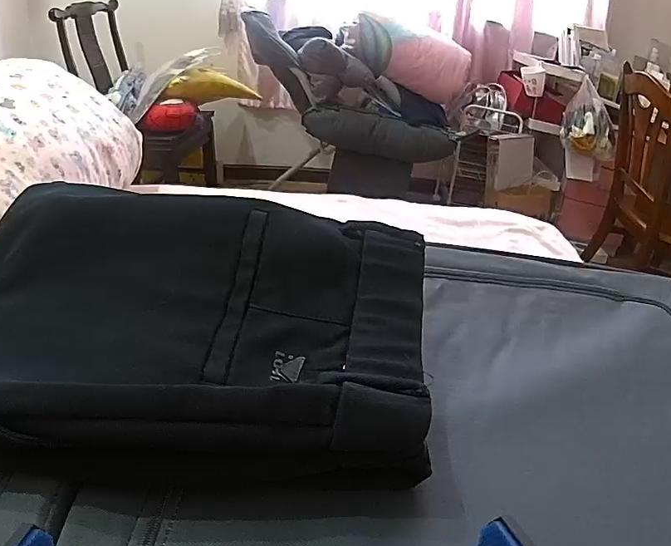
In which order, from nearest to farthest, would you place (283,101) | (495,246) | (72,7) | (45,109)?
(45,109), (495,246), (72,7), (283,101)

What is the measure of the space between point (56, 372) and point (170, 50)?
7.626 feet

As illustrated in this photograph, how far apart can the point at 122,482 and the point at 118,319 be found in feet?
0.311

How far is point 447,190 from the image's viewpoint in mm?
2216

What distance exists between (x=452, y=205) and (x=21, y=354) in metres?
2.110

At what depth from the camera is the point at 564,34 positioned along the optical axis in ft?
6.766

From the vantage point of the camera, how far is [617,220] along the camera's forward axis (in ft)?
6.276

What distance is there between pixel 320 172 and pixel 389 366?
2.236 metres

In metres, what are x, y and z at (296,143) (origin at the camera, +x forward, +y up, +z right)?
(2.437, 0.636, -0.177)

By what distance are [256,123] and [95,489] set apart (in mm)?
2342

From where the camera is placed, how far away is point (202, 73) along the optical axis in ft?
5.985

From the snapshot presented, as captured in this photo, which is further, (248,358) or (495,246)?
(495,246)

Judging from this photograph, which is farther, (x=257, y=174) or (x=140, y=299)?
(x=257, y=174)

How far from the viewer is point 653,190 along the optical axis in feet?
5.084

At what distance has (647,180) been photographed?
1584 mm

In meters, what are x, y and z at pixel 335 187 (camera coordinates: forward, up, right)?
(1.682, 0.285, 0.003)

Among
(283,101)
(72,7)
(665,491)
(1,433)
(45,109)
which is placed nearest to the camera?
(1,433)

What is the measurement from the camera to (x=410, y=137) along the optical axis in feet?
5.182

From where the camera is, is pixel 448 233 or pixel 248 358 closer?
pixel 248 358

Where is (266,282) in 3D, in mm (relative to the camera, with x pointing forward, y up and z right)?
(301, -6, -40)

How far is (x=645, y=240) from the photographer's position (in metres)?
1.614

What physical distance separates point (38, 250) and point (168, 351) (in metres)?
0.132

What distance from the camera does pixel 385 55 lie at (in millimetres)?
1545
